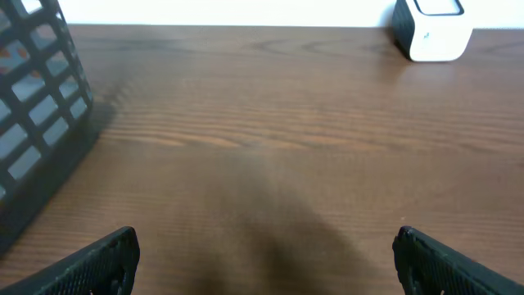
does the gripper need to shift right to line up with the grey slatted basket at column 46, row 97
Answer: No
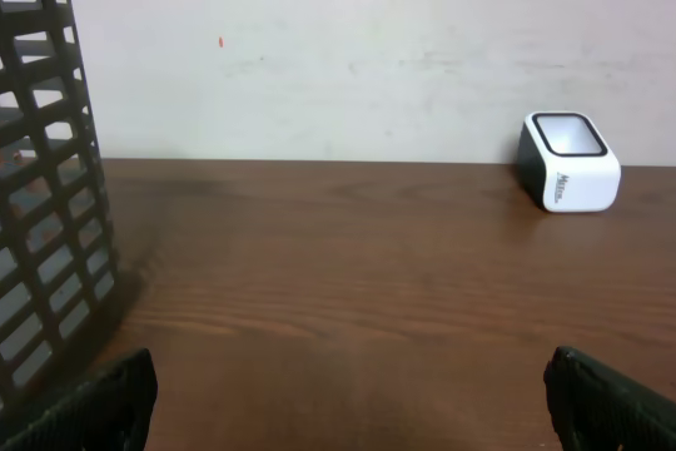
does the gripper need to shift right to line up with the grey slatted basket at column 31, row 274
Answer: No
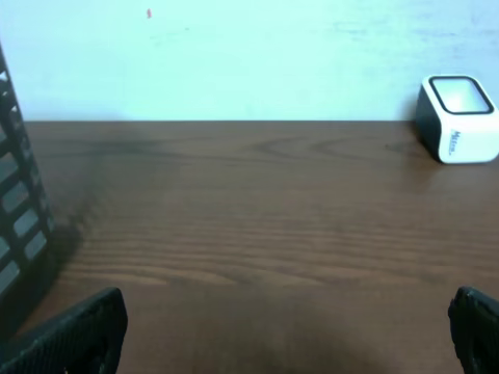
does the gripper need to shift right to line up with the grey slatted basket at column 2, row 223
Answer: No
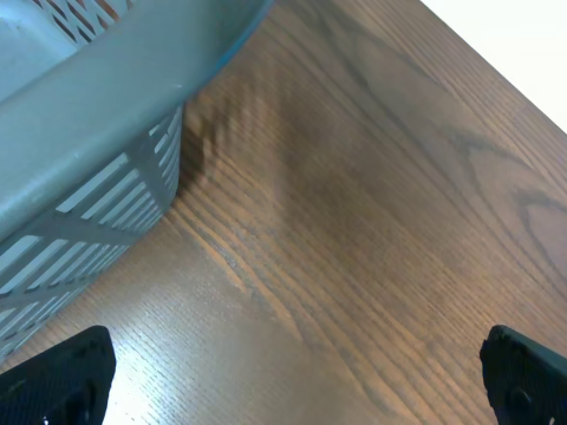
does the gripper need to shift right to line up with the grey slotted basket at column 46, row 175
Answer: No
